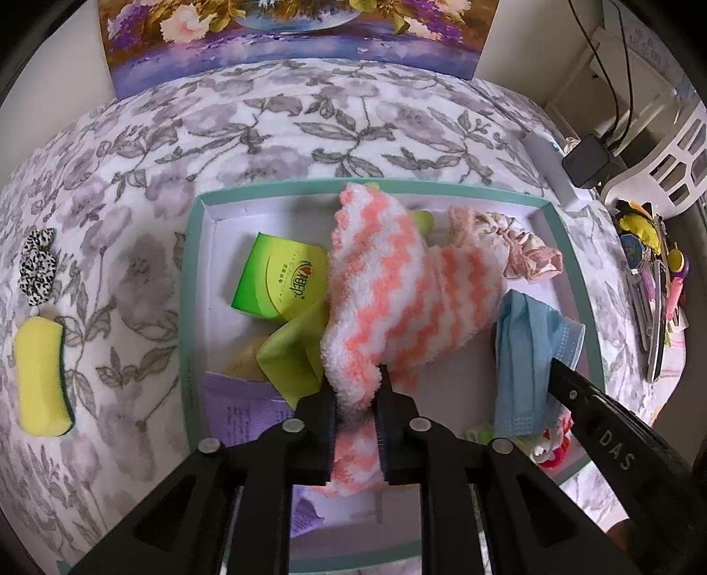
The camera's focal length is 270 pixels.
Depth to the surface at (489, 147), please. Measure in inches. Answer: 9.4 inches
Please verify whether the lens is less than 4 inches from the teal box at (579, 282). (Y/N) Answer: N
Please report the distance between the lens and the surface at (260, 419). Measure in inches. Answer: 4.4 inches
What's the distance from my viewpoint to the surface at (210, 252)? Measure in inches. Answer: 6.3 inches
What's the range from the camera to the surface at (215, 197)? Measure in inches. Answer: 5.8 inches
